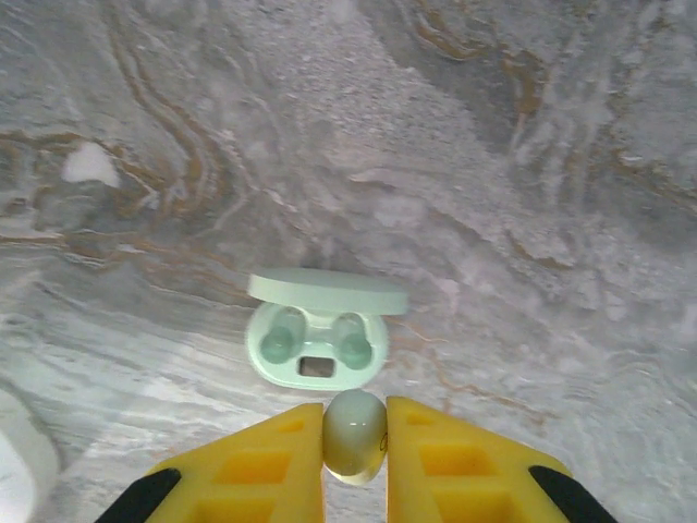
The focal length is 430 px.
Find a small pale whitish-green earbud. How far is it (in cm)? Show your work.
Location: (354, 429)
Opposite edges: (352, 484), (356, 389)
Size in the image = sqrt((356 - 352)**2 + (484 - 389)**2) = 95 px
Actual size ~ 1.9 cm
Distance = focal length * actual size / size in the image = 430 * 1.9 / 95 = 8.6 cm
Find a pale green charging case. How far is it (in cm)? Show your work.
Location: (318, 337)
Opposite edges: (248, 324), (387, 335)
Size in the image = sqrt((387 - 248)**2 + (335 - 324)**2) = 139 px
Actual size ~ 5.9 cm
Distance = focal length * actual size / size in the image = 430 * 5.9 / 139 = 18.3 cm
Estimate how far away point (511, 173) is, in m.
0.205
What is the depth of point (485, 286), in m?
0.206
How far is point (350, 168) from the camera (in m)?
0.193
